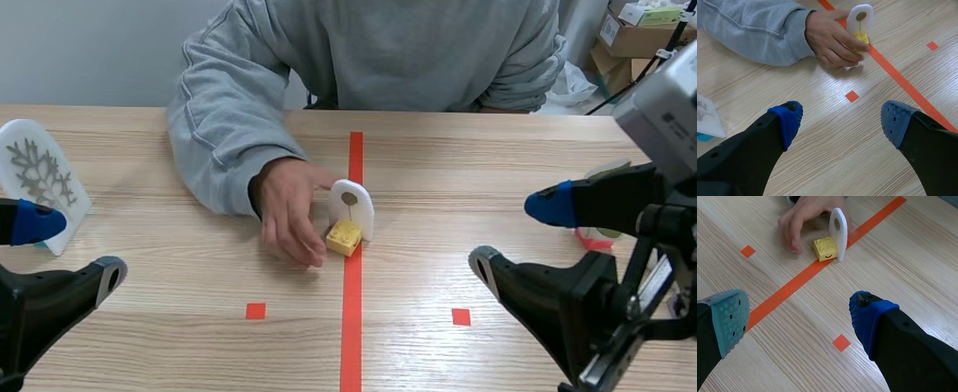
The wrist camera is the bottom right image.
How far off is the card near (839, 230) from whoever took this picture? In camera coordinates, the card near (839, 230) has a depth of 33.2 cm.
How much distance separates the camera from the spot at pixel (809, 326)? The camera is separated from the spot at pixel (809, 326) by 31.7 cm.
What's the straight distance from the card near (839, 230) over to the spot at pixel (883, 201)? The spot at pixel (883, 201) lies at a distance from the card near (839, 230) of about 18.4 cm.
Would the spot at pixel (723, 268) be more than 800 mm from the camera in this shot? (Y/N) N
